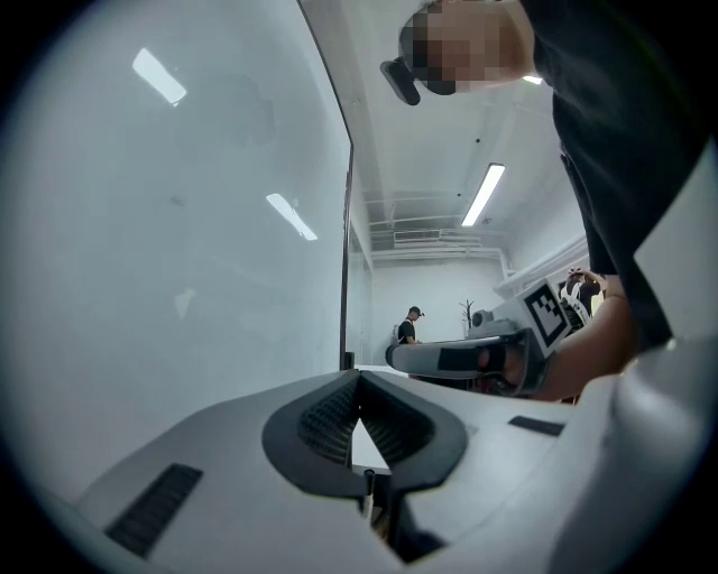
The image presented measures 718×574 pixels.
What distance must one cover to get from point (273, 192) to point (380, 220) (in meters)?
3.58

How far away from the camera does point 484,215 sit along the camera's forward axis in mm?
2680

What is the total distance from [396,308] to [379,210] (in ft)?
6.67

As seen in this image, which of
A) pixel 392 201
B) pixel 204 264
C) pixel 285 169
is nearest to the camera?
pixel 204 264

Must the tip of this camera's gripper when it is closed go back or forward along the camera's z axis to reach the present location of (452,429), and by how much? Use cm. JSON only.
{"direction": "back", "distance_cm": 6.2}

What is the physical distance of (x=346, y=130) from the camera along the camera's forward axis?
0.37 metres

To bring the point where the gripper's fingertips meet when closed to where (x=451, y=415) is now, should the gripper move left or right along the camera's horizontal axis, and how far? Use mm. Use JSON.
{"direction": "right", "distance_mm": 30}

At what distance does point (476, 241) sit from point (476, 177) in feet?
4.82

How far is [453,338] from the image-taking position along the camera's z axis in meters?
3.10

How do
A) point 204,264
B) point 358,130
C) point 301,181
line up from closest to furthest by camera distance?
1. point 204,264
2. point 301,181
3. point 358,130

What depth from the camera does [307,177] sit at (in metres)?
0.20

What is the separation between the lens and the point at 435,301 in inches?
133.18

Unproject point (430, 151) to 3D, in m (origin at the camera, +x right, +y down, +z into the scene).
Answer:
(0.975, -1.851, 1.858)

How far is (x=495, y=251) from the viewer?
2.99m

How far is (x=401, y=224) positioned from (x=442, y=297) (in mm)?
1781

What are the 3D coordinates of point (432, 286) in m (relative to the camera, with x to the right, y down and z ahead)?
(1.589, -0.002, 3.493)

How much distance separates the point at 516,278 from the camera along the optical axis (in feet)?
8.14

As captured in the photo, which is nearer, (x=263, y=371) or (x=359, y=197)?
(x=263, y=371)

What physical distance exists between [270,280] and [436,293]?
12.222 ft

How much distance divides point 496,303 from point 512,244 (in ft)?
4.43

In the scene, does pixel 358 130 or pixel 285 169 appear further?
pixel 358 130

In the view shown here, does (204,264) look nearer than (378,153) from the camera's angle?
Yes

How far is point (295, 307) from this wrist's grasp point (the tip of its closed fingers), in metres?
0.10

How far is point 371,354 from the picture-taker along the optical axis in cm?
325.1

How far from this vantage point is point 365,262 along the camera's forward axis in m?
2.92

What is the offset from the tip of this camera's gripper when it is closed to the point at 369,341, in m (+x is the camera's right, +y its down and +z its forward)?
(0.198, 1.018, 3.089)

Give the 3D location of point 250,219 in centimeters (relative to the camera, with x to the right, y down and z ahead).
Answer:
(-8.5, -5.3, 11.5)
